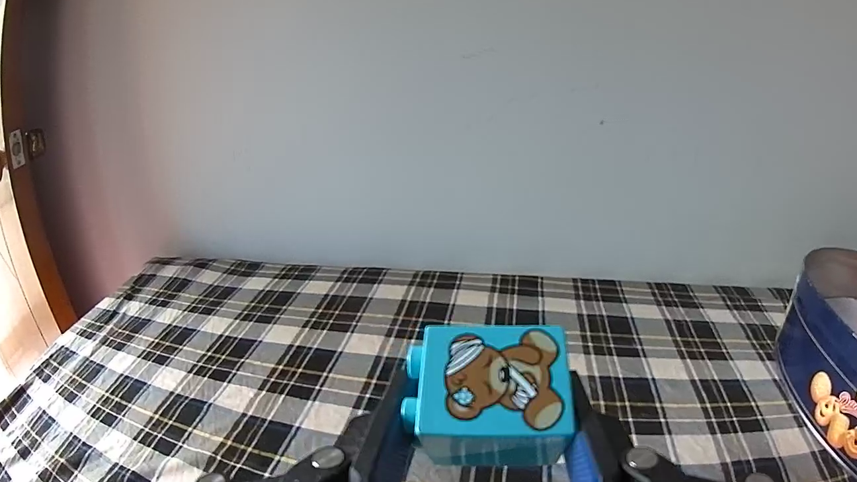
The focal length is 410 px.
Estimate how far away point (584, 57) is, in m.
0.282
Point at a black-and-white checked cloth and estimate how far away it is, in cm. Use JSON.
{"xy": [227, 366], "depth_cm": 23.3}
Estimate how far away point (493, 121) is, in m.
0.313
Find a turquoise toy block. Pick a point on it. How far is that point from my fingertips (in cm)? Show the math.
Where the fingertips would meet: at (485, 385), depth: about 13.1 cm
Turquoise toy block: at (491, 402), depth: about 9.2 cm
Ahead = object depth - fingertip depth = 9.2 - 13.1 = -3.9 cm
Right of the fingertips: about 0.1 cm
Down from the fingertips: about -0.6 cm
Distance = sqrt(ahead^2 + right^2 + down^2) = sqrt((-3.9)^2 + 0.1^2 + (-0.6)^2) = 3.9 cm
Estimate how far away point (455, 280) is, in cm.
34.5
